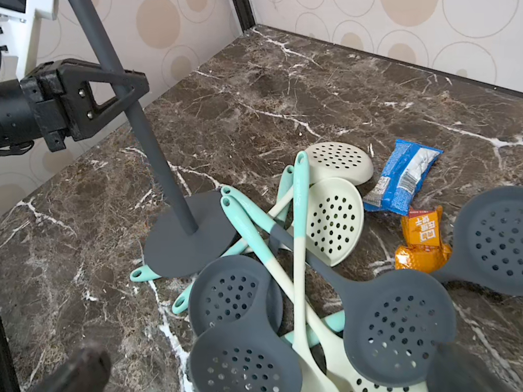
Say how far the tool tip is from the blue packet. The straight-line distance between the gripper tips and the blue packet is 39.5 cm.
